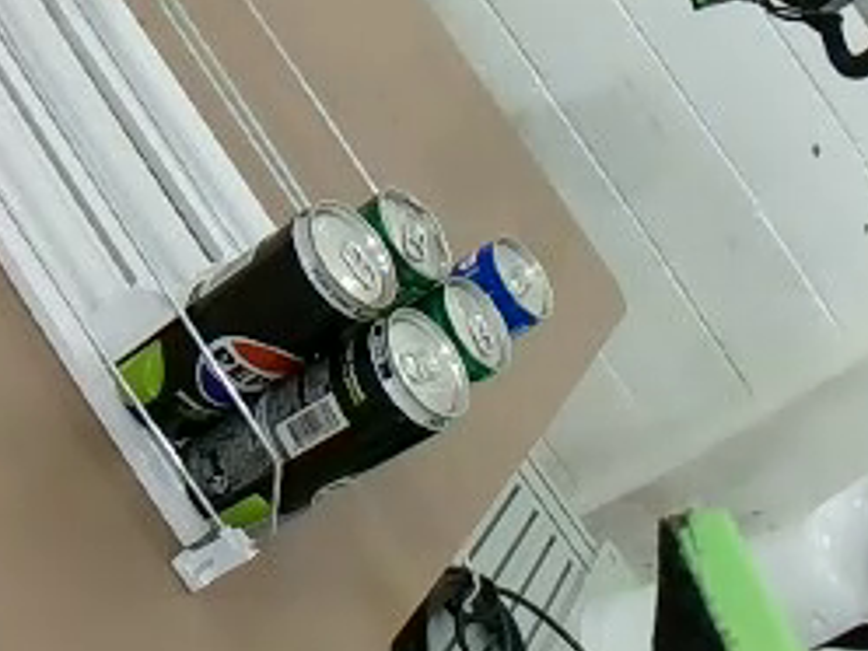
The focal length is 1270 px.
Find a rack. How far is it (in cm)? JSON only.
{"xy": [92, 173], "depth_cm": 66.8}
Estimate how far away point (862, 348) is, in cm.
201.8
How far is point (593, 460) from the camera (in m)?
2.269
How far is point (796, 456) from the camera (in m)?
2.094
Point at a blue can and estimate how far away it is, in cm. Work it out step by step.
Location: (512, 278)
Endpoints: (480, 249), (542, 316)
Apparent span = √((542 − 480)² + (316 − 249)²) = 91 px
Physical span ≈ 4.9 cm
Distance from the camera = focal length × physical span ÷ apparent span = 1270 × 4.9 ÷ 91 = 68.4 cm
